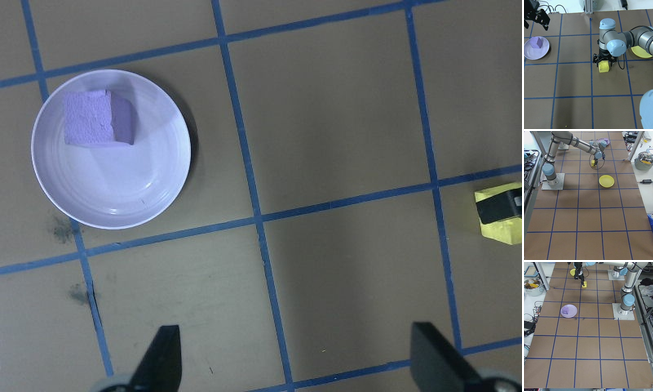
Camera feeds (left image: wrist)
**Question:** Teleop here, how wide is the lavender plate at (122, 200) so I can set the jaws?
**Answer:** Just about 19.9 cm.

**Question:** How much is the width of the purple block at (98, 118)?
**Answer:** Roughly 8.1 cm.

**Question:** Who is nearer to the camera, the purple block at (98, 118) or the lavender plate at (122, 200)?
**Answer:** Looks like the purple block.

